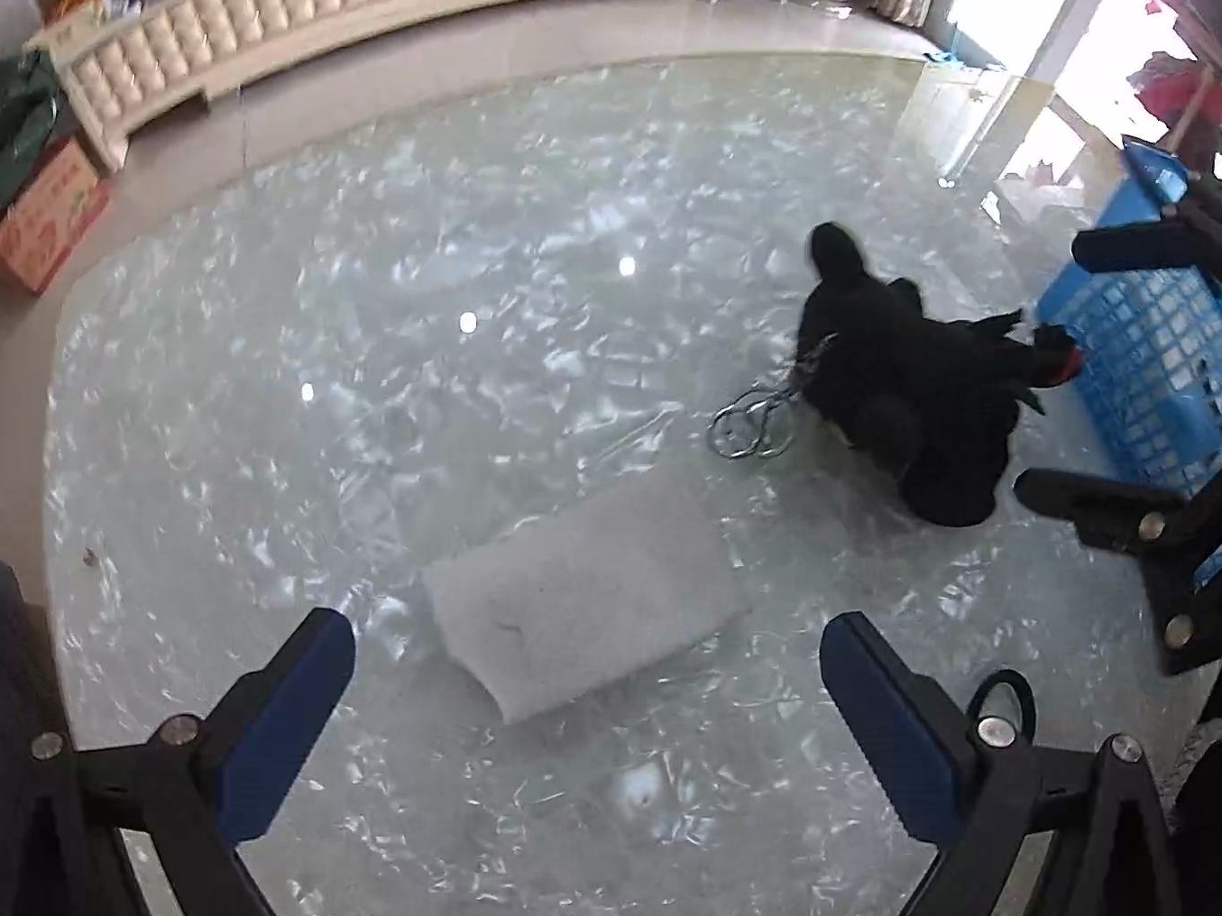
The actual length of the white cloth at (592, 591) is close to 88 mm.
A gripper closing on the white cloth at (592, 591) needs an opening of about 53 mm.
